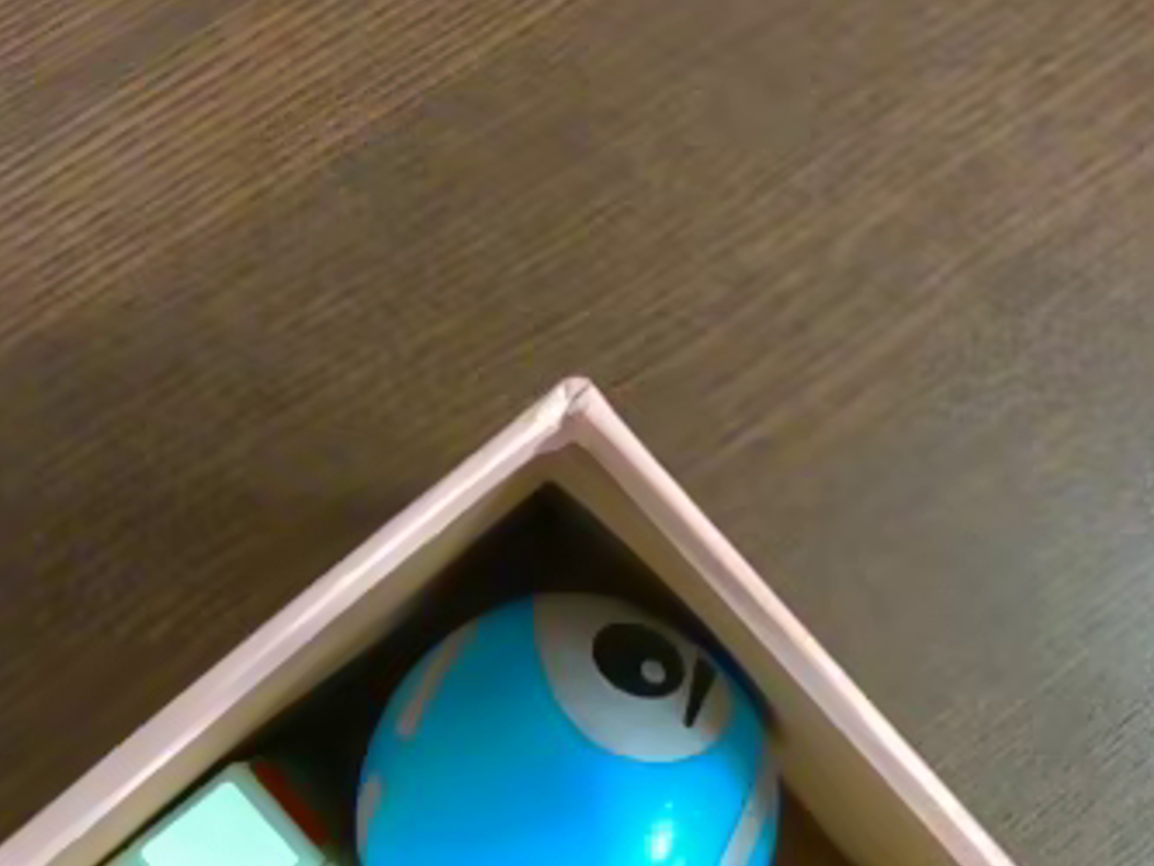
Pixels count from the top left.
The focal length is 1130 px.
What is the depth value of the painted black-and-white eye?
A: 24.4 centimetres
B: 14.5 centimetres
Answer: B: 14.5 centimetres
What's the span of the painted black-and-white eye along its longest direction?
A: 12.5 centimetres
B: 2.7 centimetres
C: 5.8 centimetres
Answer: B: 2.7 centimetres
